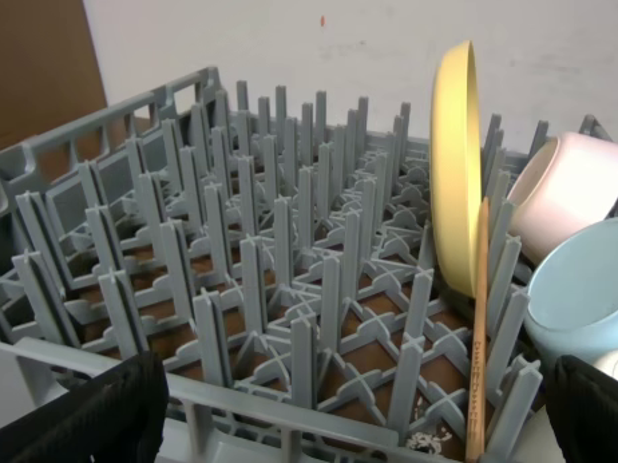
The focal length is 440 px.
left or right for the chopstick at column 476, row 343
Right
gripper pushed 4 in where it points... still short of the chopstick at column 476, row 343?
Yes
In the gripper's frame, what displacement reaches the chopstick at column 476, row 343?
2.8 in to the right / 4.3 in down / 5.3 in forward
